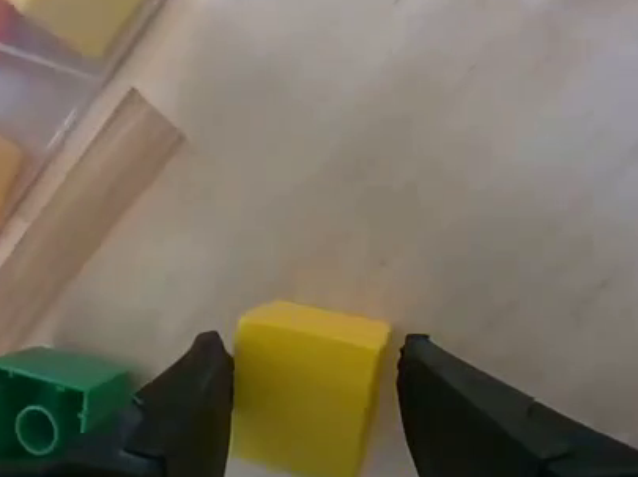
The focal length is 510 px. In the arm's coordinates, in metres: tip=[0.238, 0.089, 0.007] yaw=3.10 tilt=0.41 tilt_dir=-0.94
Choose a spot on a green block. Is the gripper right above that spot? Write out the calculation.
Green block: at (44, 408)
Going straight down, the gripper lands at: (317, 356)
Error right in the picture: about -0.069 m
Error up in the picture: about -0.017 m
Picture right, in the arm's axes = (cos(yaw), sin(yaw)) = (cos(3.10), sin(3.10)) = (-0.999, 0.042)
Picture up, in the arm's axes = (-sin(yaw), cos(yaw)) = (-0.042, -0.999)
Move = error right * picture right + error up * picture up = -0.069 * (-0.999, 0.042) + (-0.017) * (-0.042, -0.999) = (0.070, 0.014) m
Goal = tip + move = (0.238, 0.089) + (0.070, 0.014) = (0.308, 0.103) m
Length of the move = sqrt(0.070^2 + 0.014^2) = 0.071 m
Lined up (within 0.02 m)? 0.071 >= 0.02, so no
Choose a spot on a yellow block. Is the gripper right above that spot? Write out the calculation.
Yellow block: at (304, 392)
Going straight down, the gripper lands at: (317, 356)
Error right in the picture: about -0.002 m
Error up in the picture: about -0.007 m
Picture right, in the arm's axes = (cos(yaw), sin(yaw)) = (cos(3.10), sin(3.10)) = (-0.999, 0.042)
Picture up, in the arm's axes = (-sin(yaw), cos(yaw)) = (-0.042, -0.999)
Move = error right * picture right + error up * picture up = -0.002 * (-0.999, 0.042) + (-0.007) * (-0.042, -0.999) = (0.002, 0.007) m
Goal = tip + move = (0.238, 0.089) + (0.002, 0.007) = (0.240, 0.096) m
Length of the move = sqrt(0.002^2 + 0.007^2) = 0.007 m
Lined up (within 0.02 m)? 0.007 < 0.02, so yes
